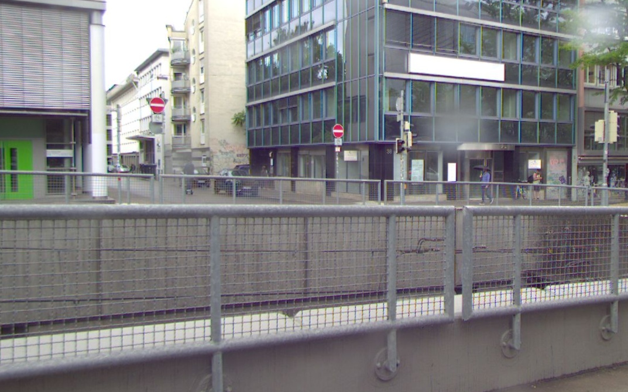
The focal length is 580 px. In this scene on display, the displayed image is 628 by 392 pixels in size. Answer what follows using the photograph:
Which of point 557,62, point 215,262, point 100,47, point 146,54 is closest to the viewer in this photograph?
point 215,262

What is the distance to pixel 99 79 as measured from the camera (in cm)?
2113

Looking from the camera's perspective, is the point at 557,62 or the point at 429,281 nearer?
the point at 429,281

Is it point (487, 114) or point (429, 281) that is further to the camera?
point (487, 114)

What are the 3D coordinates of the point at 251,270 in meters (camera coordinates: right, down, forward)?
(-1.21, 1.40, 11.42)

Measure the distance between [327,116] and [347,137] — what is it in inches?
134

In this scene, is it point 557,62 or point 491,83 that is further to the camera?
point 557,62

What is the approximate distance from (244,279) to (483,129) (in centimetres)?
2256

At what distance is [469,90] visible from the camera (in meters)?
35.1

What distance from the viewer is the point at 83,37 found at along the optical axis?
2104cm

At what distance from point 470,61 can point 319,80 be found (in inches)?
321

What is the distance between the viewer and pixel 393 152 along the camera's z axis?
1122 inches

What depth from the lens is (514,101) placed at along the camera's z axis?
1243 inches

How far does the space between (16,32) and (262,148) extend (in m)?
23.4

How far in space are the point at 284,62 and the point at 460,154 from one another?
1245 centimetres

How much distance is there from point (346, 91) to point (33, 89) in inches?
496

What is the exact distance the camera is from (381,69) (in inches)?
1061

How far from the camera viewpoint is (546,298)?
15.6 meters

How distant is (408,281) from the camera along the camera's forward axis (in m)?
13.2

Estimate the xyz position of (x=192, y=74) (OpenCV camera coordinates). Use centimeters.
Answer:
(-1183, -1147, 5715)

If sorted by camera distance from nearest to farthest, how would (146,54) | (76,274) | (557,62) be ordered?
(76,274) → (557,62) → (146,54)

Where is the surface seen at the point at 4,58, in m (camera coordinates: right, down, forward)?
(-10.48, -4.49, 20.12)

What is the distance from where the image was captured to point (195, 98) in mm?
56227
